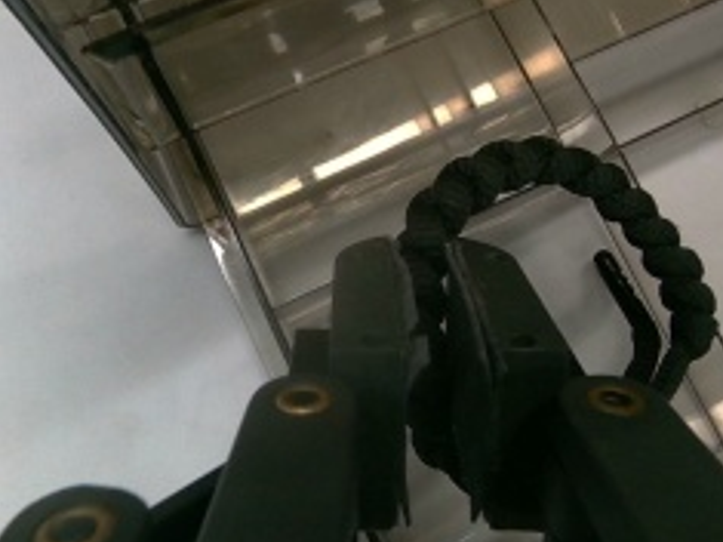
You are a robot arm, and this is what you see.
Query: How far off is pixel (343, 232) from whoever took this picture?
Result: 14.3 centimetres.
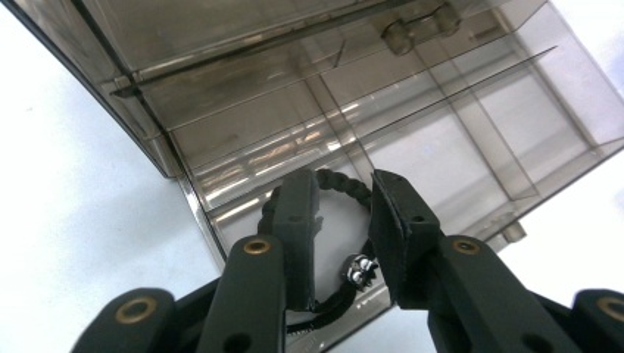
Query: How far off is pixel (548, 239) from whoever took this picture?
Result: 17.3 centimetres.
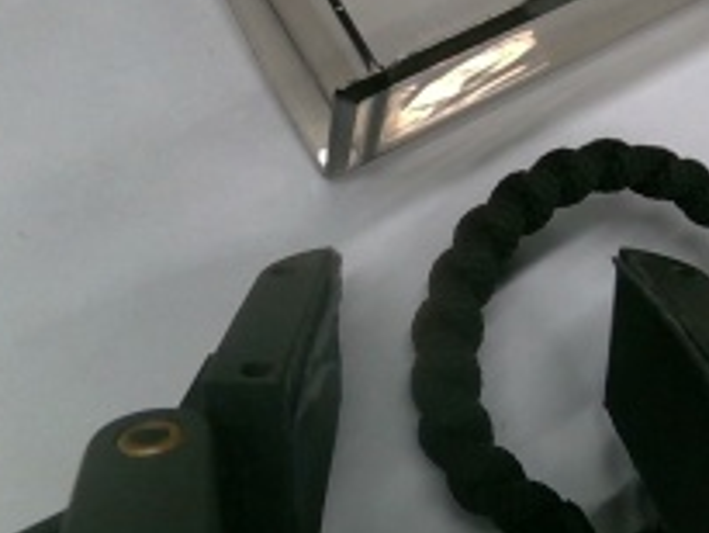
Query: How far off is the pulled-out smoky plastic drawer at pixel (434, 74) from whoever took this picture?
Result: 9.7 centimetres.
